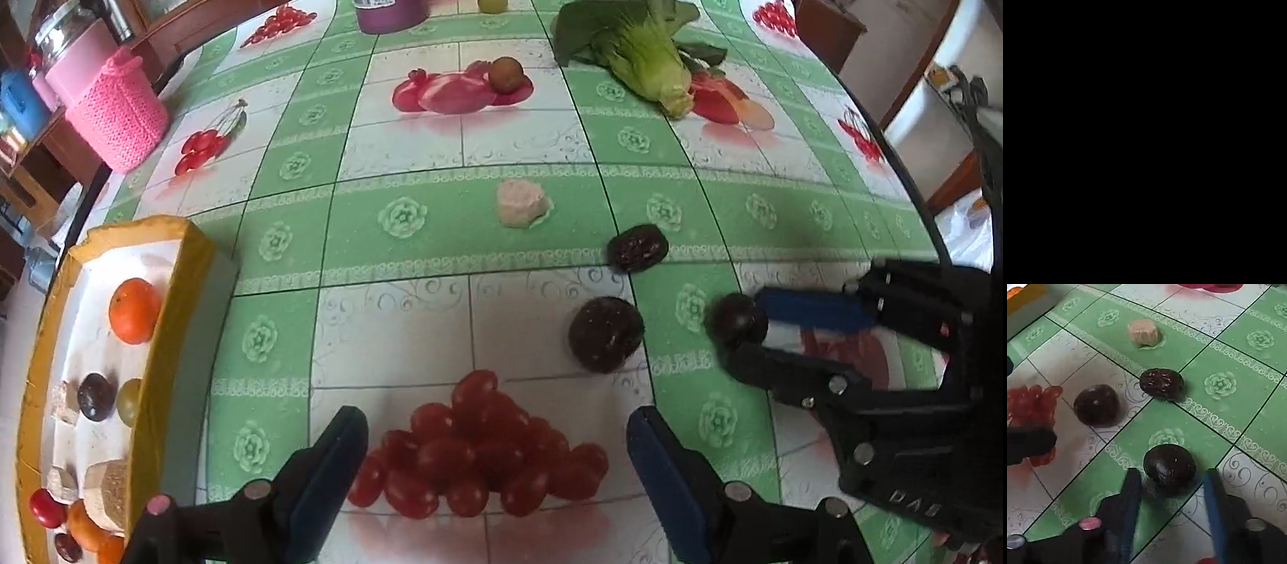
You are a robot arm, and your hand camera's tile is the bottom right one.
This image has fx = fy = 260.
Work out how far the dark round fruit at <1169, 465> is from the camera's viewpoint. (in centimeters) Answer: 11.9
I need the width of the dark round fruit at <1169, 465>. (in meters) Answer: 0.025
